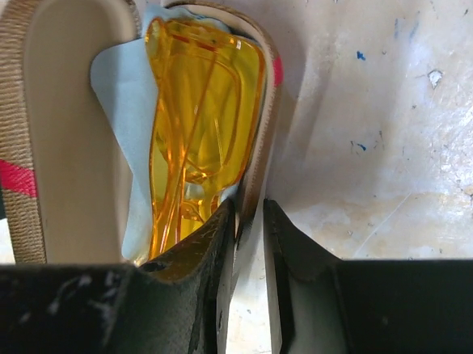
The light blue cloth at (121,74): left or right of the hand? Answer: left
